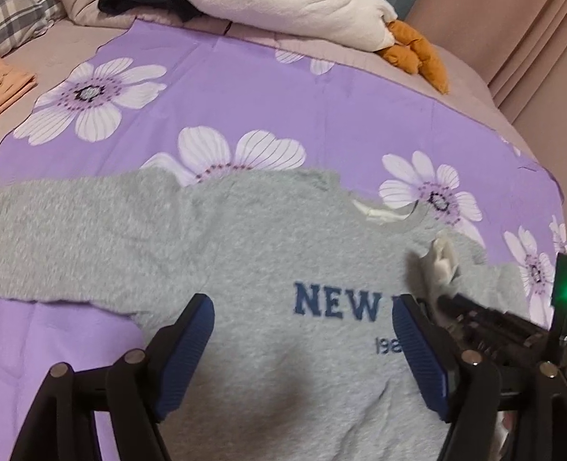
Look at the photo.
[INFO] closer: the surface at (x=76, y=334) or the surface at (x=443, y=125): the surface at (x=76, y=334)
[INFO] estimated 3D distance, the surface at (x=66, y=265) to the surface at (x=76, y=334): 0.064 m
[INFO] Distance (the surface at (x=528, y=64), the surface at (x=437, y=406)): 1.746 m
[INFO] viewer distance to the surface at (x=437, y=406): 0.063 m
